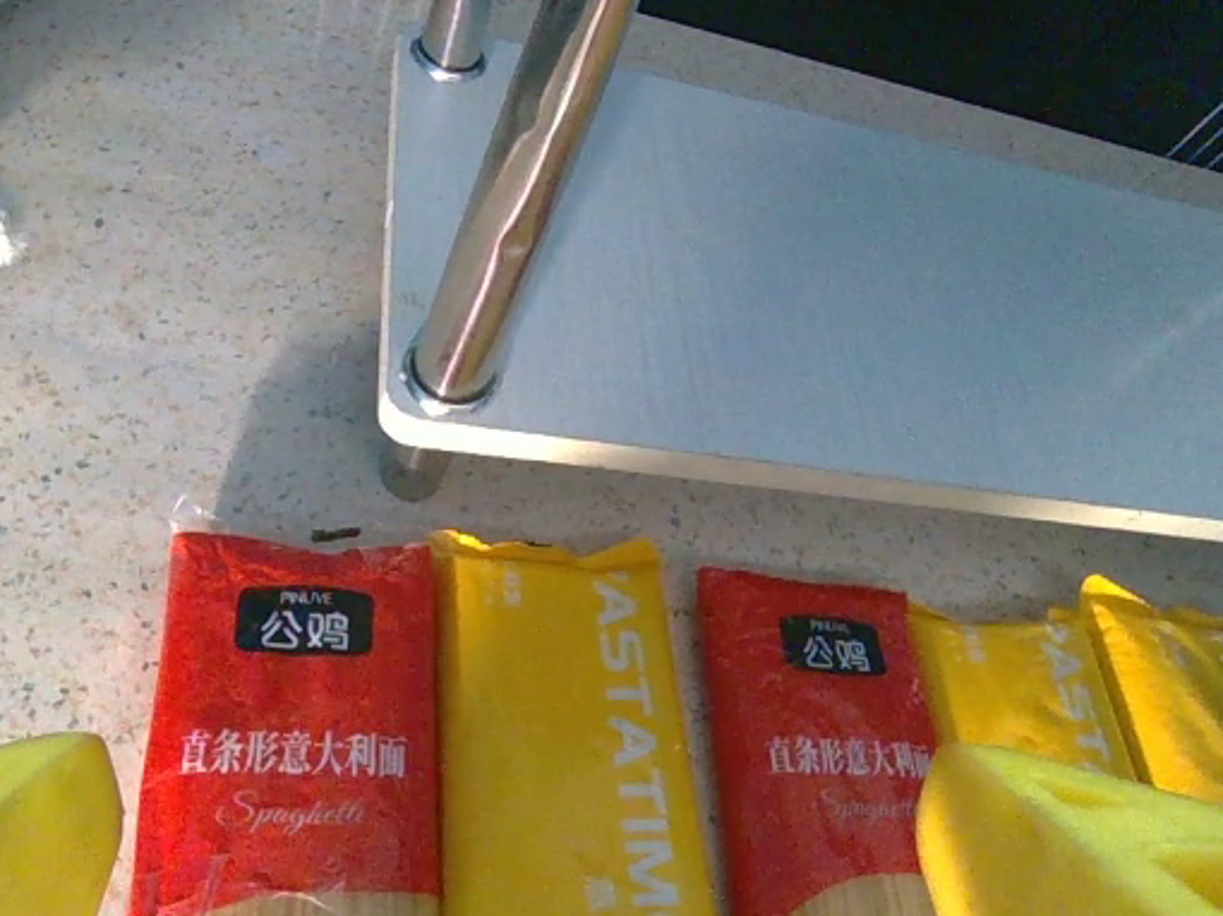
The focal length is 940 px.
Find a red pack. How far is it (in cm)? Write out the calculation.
Location: (300, 787)
Edge pixels: (142, 779), (440, 779)
Size in pixels = 440 − 142 = 298 px
Real size ≈ 8.2 cm
Distance = focal length × real size ÷ size in pixels = 940 × 8.2 ÷ 298 = 25.9 cm
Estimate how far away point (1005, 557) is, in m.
0.411
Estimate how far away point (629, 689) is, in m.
0.300
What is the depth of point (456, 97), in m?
0.368
